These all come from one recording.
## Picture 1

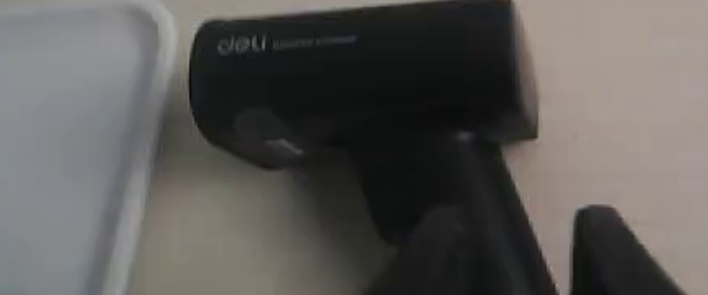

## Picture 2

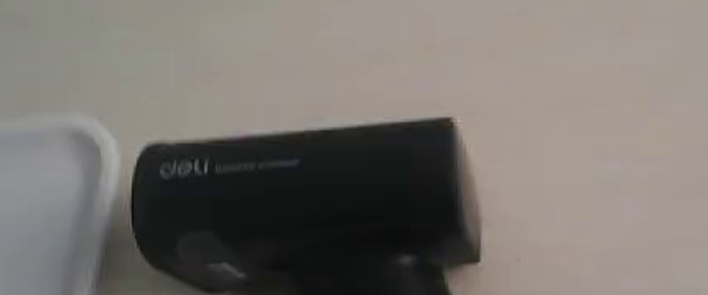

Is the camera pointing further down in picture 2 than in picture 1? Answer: No
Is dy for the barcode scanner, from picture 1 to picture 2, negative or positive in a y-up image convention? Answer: Negative
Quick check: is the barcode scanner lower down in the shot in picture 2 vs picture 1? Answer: Yes
